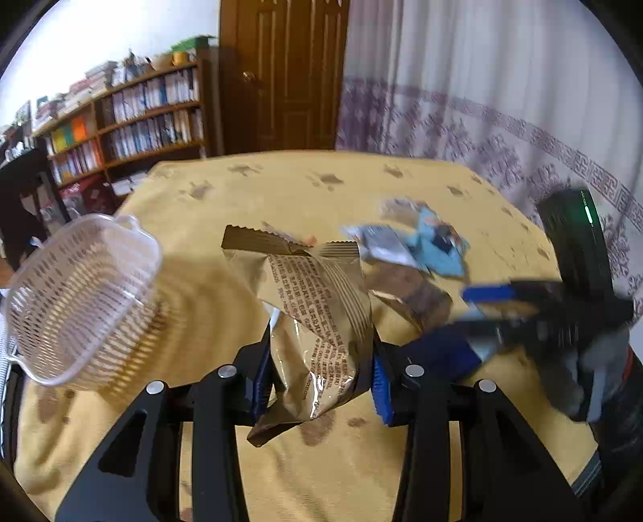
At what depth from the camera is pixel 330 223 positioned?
324 mm

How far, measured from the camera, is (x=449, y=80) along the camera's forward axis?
0.65 metres

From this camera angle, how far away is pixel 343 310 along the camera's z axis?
0.310ft

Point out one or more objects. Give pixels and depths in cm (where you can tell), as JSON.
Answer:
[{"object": "yellow bench", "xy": [281, 474], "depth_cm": 11.9}, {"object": "white basket", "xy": [80, 297]}, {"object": "tan snack bag", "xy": [318, 321], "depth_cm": 8.8}]

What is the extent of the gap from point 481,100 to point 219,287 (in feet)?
2.69

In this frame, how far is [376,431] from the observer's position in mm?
146

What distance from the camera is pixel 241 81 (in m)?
1.23

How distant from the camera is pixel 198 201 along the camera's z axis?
13.36 inches

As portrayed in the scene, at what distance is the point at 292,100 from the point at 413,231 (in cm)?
152.6

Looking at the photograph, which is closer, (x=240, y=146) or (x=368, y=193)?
(x=368, y=193)

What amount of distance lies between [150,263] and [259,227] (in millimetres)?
151

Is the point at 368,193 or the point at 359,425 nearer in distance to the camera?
the point at 359,425

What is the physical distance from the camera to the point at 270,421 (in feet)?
0.27

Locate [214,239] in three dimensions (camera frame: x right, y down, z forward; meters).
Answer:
(-0.127, -0.028, 0.283)

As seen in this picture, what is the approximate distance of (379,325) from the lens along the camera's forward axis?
8.46 inches

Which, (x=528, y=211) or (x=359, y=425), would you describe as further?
(x=528, y=211)

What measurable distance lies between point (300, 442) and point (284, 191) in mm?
341

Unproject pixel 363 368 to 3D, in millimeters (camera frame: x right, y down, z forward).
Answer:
(17, 41, 88)
